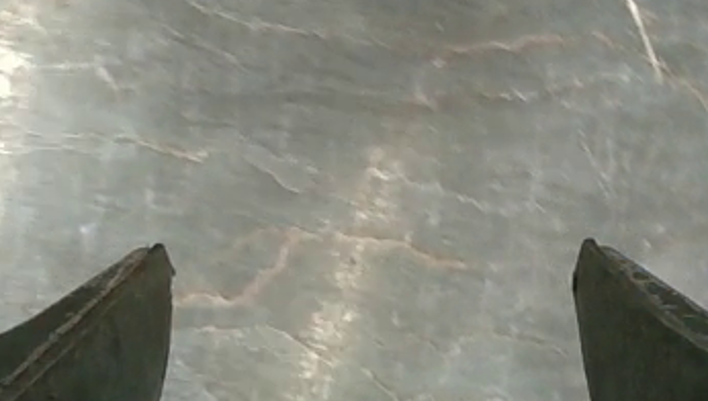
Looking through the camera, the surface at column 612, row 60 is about 374mm away.
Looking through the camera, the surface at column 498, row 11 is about 357mm away.
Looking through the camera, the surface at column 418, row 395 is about 397mm away.
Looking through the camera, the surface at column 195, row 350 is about 368mm away.
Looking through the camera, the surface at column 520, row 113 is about 371mm away.
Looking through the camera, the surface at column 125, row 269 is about 133mm away.
